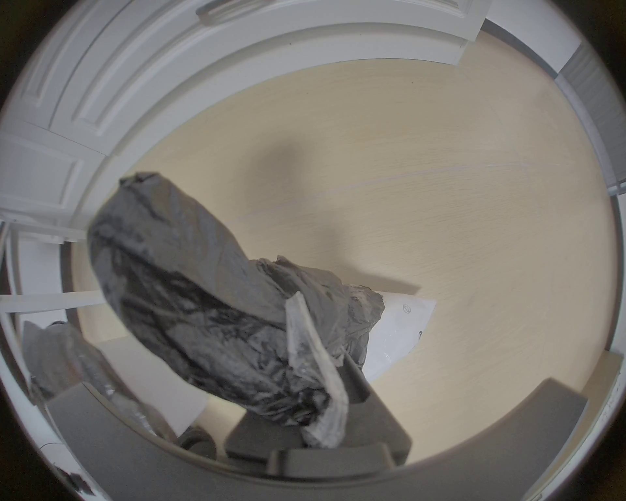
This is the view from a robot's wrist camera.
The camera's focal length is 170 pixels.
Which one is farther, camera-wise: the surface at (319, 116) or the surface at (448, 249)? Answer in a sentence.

Checking the surface at (319, 116) against the surface at (448, 249), the farther from the camera turns out to be the surface at (319, 116).

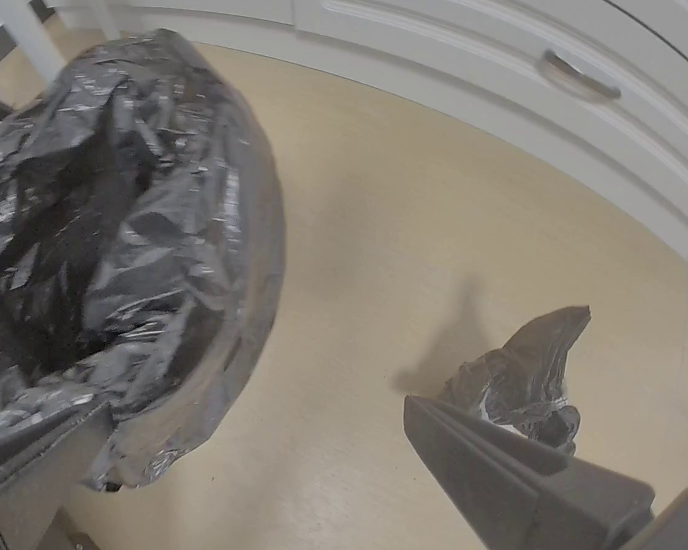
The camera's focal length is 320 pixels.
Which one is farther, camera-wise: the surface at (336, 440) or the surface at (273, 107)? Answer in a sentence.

Checking the surface at (336, 440) against the surface at (273, 107), the farther from the camera turns out to be the surface at (273, 107).

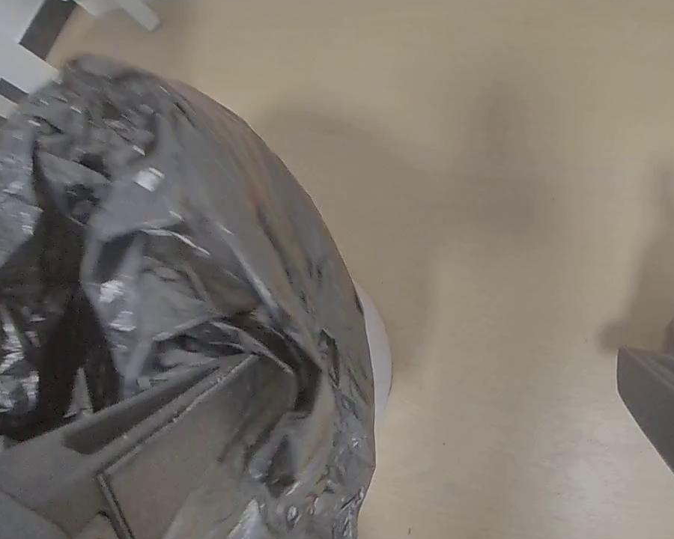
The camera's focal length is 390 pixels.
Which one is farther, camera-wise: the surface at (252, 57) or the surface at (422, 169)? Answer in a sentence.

Checking the surface at (252, 57) against the surface at (422, 169), the farther from the camera turns out to be the surface at (252, 57).

